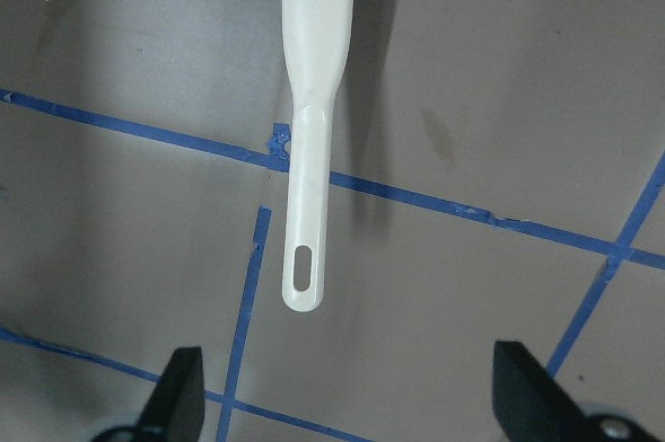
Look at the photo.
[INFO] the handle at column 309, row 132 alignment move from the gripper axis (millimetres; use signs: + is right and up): [-10, 66]
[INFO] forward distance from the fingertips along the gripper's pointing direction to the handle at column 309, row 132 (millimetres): 104
